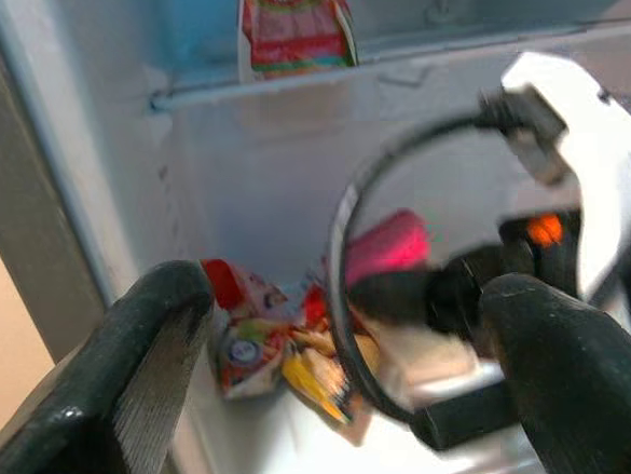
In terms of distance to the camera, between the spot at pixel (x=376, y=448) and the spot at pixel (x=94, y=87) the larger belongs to the spot at pixel (x=376, y=448).
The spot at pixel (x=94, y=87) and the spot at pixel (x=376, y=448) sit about 20.2cm from each other.
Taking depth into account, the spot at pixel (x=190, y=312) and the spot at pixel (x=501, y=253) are 13.4cm apart.
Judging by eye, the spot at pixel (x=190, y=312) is 8.5cm from the camera.
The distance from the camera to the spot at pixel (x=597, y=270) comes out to 12.9cm.
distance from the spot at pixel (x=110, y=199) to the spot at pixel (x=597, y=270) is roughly 14.3cm
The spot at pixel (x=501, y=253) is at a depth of 17.5cm.
